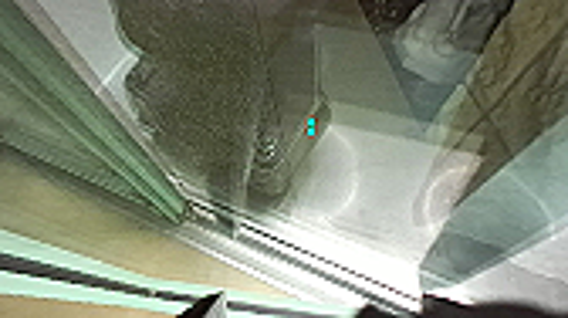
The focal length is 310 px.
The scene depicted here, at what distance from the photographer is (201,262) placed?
3.661 feet
